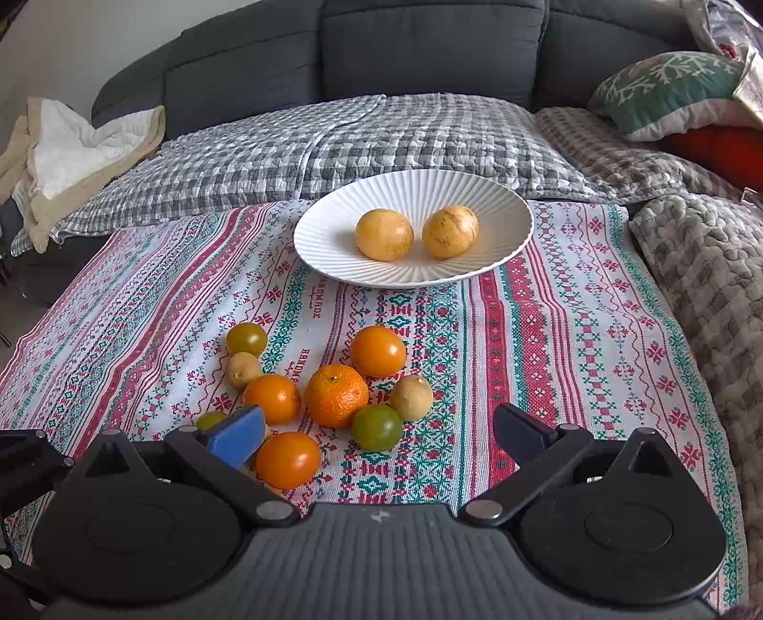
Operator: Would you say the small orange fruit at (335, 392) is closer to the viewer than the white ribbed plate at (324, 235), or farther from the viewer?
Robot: closer
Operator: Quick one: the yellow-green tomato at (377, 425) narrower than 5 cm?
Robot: yep
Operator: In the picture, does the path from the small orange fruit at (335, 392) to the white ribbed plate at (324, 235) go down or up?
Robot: up
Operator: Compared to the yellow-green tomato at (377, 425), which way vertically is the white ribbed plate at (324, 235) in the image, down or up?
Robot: up
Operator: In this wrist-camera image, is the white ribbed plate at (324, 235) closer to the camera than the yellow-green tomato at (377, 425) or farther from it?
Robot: farther
